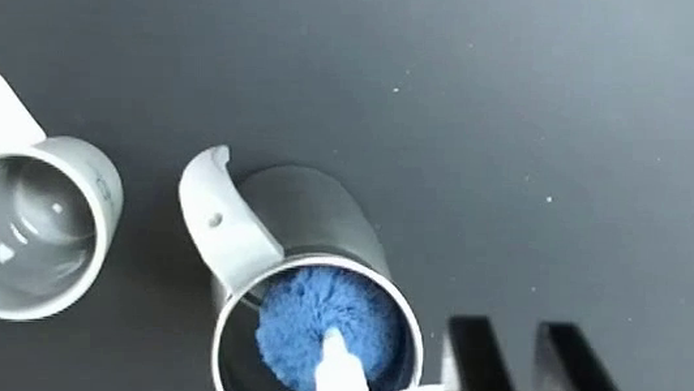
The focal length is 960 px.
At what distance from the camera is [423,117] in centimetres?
59.8

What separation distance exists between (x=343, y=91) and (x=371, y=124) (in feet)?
0.09

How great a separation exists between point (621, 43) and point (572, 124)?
2.24 inches

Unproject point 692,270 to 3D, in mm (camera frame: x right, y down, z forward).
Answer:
(228, 50, 632)

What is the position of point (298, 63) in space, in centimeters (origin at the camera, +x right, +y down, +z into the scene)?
(-3.0, -7.9, 58.5)

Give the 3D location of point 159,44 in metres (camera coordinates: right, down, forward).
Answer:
(-0.111, -0.088, 0.576)

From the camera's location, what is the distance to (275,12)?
57.9cm

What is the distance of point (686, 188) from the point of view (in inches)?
24.50

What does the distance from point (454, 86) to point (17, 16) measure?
0.26m

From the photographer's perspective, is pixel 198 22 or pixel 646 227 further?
pixel 646 227

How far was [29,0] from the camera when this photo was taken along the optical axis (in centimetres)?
56.5

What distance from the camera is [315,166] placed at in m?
0.59

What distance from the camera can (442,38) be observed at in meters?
0.59

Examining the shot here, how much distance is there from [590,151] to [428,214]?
0.11m

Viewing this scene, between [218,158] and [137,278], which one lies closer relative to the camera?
[218,158]

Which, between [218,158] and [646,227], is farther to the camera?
[646,227]

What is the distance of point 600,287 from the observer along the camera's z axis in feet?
2.06

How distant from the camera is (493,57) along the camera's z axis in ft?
1.95

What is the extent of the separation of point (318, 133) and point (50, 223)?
17.2 centimetres

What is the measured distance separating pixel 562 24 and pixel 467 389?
0.49 m

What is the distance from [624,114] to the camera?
61.0 cm
